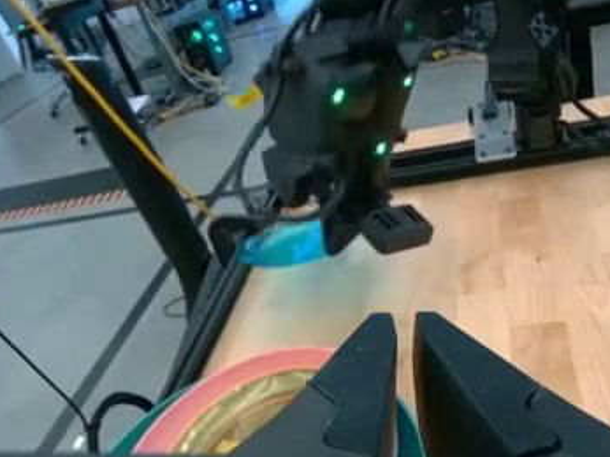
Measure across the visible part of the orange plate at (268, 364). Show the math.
Real span ≈ 14.7 cm
Edge pixels: (136, 444), (307, 348)
Apparent span = √((307 - 136)² + (444 - 348)²) = 196 px
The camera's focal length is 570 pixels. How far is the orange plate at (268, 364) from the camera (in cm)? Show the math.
Depth = focal length · real span / apparent span = 570 · 14.7 / 196 = 42.8 cm
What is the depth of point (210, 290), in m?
0.70
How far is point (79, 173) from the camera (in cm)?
421.2
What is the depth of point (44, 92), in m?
6.20
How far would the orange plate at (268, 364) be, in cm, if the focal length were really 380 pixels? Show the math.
Depth = focal length · real span / apparent span = 380 · 14.7 / 196 = 28.5 cm
